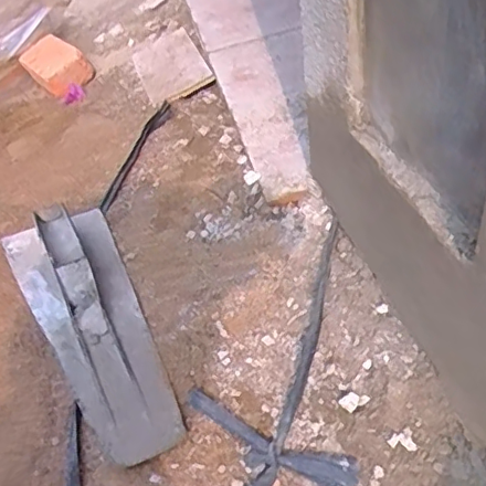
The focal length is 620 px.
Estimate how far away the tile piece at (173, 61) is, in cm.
97.0
